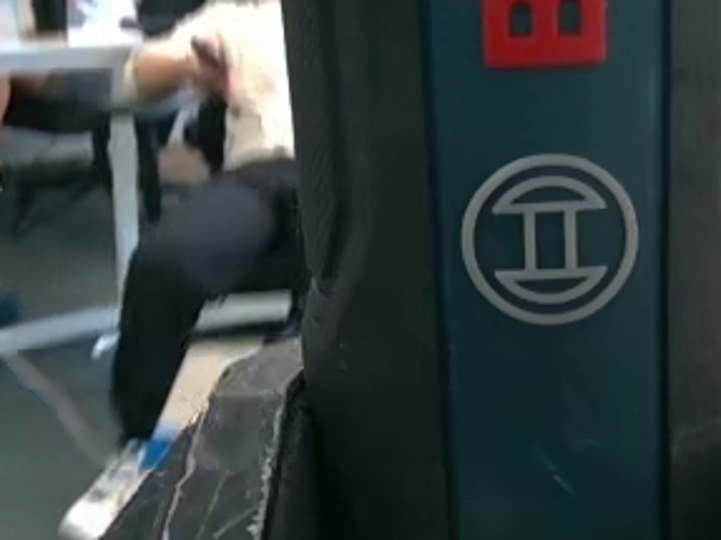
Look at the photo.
3D distance between the spot at pixel (538,162) and the screwdriver located at (523,169) (centimeters): 0.1
the screwdriver located at (523,169) depth (from camera) (centimeters): 6.5
the spot at pixel (438,222) distance to camera (centimeters): 6.6
depth reading for the spot at pixel (538,162) (centimeters): 6.4
the spot at pixel (393,355) camera depth (centimeters): 7.1
